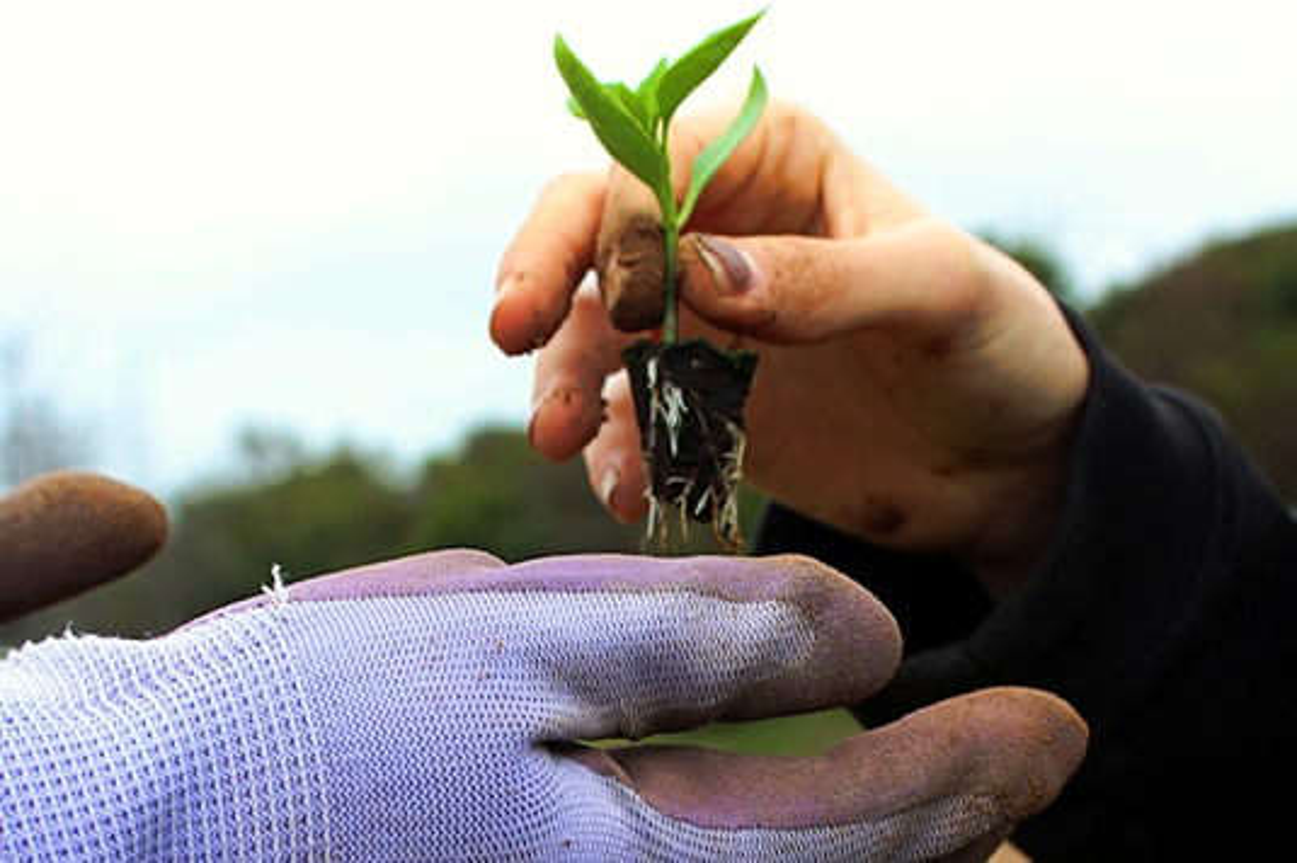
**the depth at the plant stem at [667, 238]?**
392 millimetres.

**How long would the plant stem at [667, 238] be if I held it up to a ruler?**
47 millimetres.

